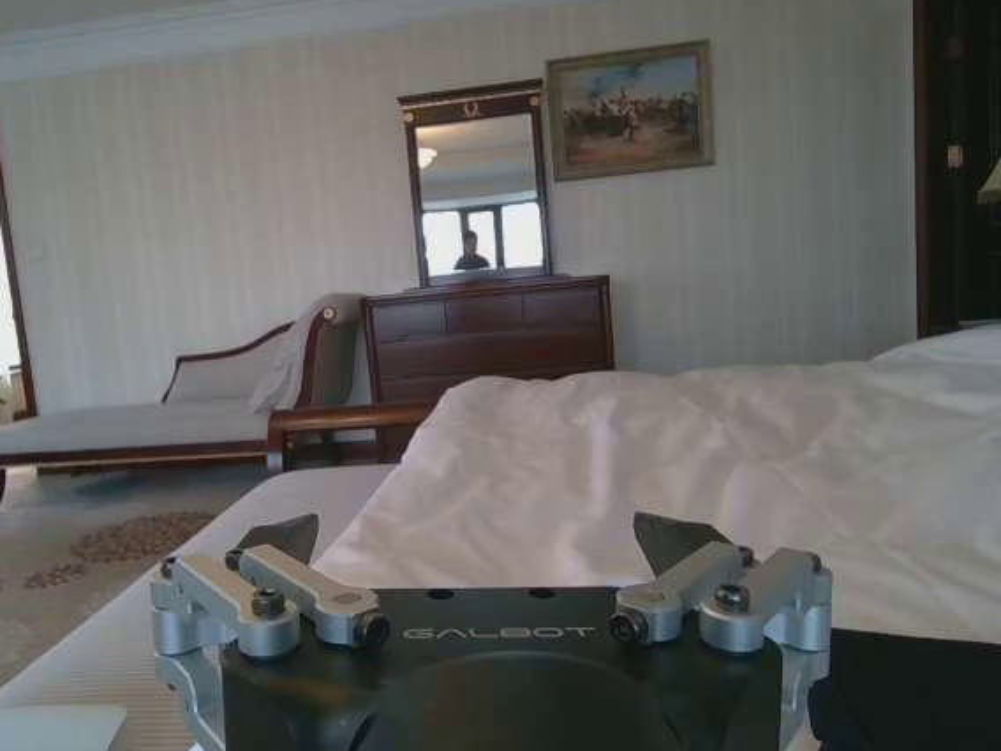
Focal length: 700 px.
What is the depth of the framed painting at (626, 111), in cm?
350.0
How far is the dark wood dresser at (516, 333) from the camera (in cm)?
327.6
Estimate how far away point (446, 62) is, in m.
3.61
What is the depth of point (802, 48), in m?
3.41
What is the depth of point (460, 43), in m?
3.59
